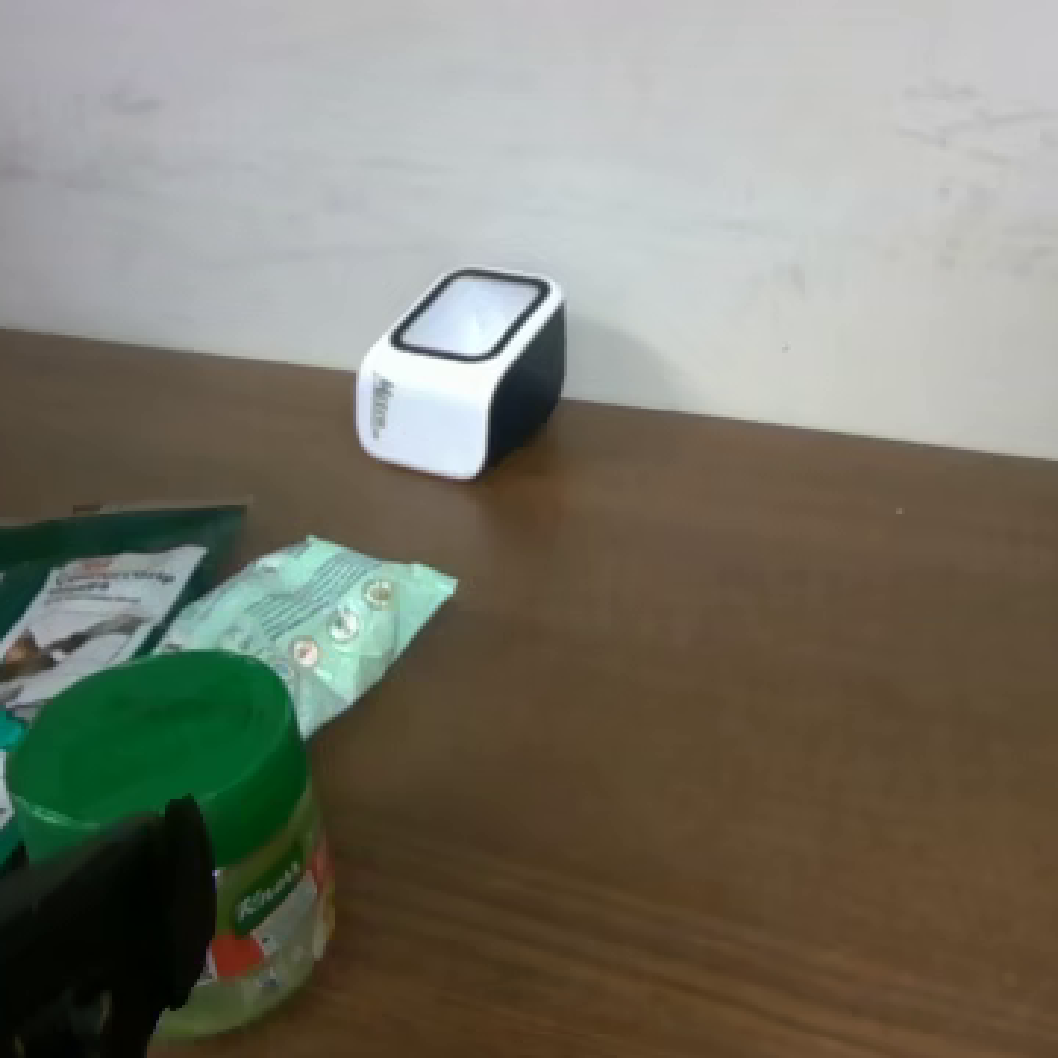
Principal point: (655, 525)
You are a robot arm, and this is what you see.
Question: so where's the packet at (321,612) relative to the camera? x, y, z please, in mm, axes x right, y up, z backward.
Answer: (-124, -32, -353)

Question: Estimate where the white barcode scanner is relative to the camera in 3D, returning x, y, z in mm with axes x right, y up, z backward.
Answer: (-105, 86, -527)

